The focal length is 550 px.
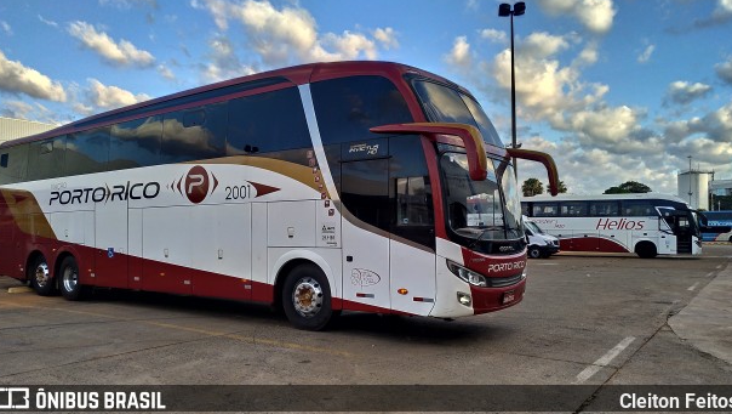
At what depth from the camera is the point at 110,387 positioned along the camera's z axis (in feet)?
18.5

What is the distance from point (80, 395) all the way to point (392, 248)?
13.3 ft

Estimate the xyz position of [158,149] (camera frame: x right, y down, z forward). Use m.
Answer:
(-4.12, -1.13, 10.92)

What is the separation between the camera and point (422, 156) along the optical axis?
7.41 meters

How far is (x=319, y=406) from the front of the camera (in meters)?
5.07

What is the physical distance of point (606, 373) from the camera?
20.2ft

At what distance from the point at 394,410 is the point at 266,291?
4602 mm

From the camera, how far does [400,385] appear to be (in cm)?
572

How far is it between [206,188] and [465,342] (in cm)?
534

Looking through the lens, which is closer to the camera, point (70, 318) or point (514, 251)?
point (514, 251)

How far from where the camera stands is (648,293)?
13.9 m

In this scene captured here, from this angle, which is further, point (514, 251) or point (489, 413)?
point (514, 251)

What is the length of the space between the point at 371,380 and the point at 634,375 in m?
2.93

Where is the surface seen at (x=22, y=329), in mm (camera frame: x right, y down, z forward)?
(-5549, 1976, 8929)

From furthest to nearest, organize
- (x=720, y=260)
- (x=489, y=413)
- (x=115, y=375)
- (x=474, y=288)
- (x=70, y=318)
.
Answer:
(x=720, y=260)
(x=70, y=318)
(x=474, y=288)
(x=115, y=375)
(x=489, y=413)

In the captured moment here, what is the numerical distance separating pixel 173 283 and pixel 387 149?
5435 mm

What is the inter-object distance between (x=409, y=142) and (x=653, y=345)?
448 cm

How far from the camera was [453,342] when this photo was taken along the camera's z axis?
7856 millimetres

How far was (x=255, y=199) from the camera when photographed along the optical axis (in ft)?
30.5

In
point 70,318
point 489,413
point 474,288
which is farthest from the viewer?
point 70,318

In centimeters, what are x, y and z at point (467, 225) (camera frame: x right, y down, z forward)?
(135, 24, 730)

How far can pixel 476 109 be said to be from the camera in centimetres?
887

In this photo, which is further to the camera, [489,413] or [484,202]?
[484,202]
